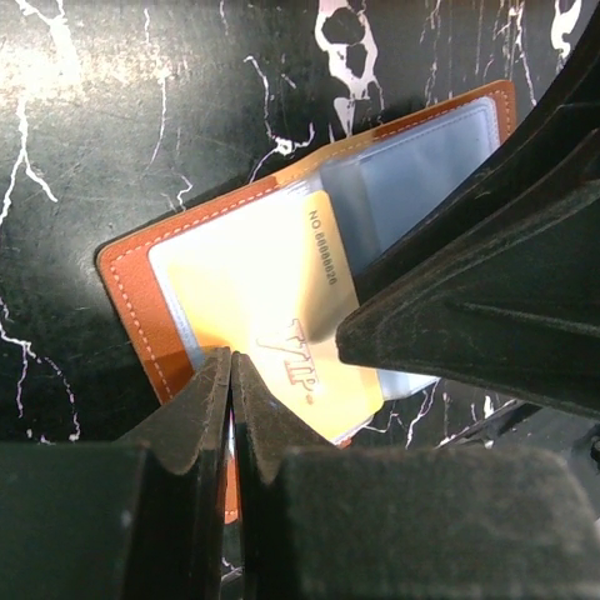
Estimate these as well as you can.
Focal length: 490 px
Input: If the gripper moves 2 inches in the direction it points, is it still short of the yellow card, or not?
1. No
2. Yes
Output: 1
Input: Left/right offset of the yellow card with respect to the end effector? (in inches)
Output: Right: 0.4 inches
